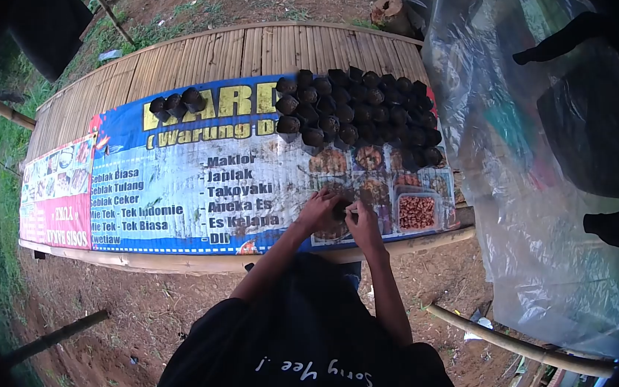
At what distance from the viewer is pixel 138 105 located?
2.060ft

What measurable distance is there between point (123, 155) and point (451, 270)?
215.3 centimetres

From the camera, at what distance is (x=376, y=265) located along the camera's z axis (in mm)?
466

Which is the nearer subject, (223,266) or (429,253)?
(223,266)

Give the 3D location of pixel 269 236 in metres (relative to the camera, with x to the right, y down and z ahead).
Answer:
(-0.113, 0.122, 0.630)

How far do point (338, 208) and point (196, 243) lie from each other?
1.399ft

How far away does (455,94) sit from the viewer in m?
0.800

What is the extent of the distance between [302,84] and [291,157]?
0.745 ft

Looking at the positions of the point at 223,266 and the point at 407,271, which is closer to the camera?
the point at 223,266

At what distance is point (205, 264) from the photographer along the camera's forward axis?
59.4 cm

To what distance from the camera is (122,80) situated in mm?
634

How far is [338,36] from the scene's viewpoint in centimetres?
74.0

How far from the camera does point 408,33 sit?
0.910 meters

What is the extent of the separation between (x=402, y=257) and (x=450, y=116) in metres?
1.010

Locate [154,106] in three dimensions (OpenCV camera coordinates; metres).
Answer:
(-0.506, -0.283, 0.573)

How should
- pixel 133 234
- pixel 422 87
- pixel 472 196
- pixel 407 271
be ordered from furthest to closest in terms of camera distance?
pixel 407 271
pixel 472 196
pixel 422 87
pixel 133 234

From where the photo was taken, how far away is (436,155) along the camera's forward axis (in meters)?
0.649

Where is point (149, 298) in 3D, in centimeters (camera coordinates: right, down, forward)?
(-120.1, 77.8, 125.6)

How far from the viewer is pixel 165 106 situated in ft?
1.864

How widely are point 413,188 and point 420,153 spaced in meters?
0.118

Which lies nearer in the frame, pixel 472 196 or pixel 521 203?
pixel 521 203

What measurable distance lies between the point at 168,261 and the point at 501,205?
136.3cm

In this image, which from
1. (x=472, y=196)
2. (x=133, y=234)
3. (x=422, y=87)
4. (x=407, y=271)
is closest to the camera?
(x=133, y=234)
